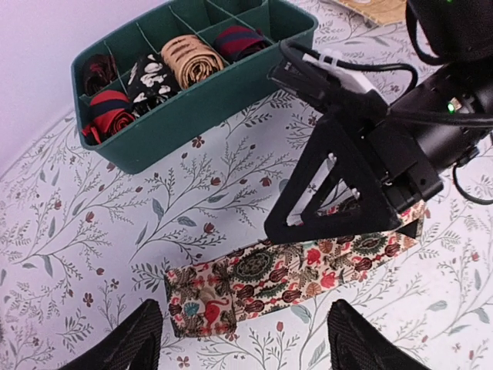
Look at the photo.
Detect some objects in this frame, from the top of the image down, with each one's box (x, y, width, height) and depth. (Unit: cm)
- green storage box: [72, 0, 245, 174], 27.6 cm
- rolled necktie: [214, 25, 56, 37], 26.4 cm
- rolled necktie: [161, 35, 63, 54], 27.0 cm
- rolled necktie: [128, 53, 52, 63], 24.6 cm
- rolled necktie: [82, 54, 35, 42], 30.4 cm
- rolled necktie: [82, 90, 53, 55], 26.0 cm
- rolled necktie: [165, 203, 260, 135], 18.5 cm

